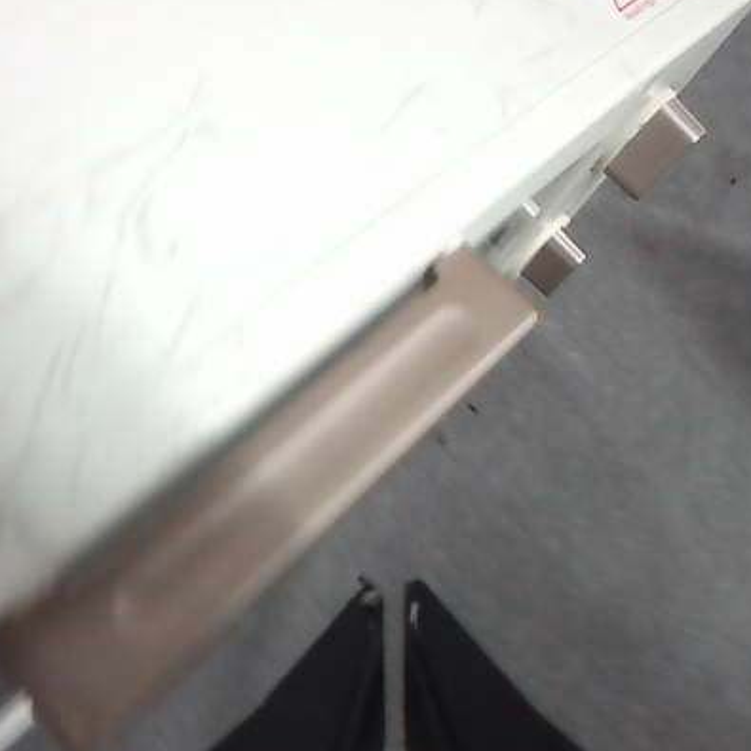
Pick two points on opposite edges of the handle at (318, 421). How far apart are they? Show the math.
Physical size ≈ 13.3 cm
Edges: (32, 706), (482, 258)
Size in pixels = √((482 - 32)² + (706 - 258)²) = 635 px
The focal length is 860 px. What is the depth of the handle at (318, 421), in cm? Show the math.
Depth = focal length × physical size / size in pixels = 860 × 13.3 / 635 = 18.0 cm
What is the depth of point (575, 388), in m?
0.437
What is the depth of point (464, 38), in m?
0.213
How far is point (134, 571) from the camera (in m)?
0.158
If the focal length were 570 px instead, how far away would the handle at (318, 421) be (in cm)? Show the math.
Depth = focal length × physical size / size in pixels = 570 × 13.3 / 635 = 11.9 cm
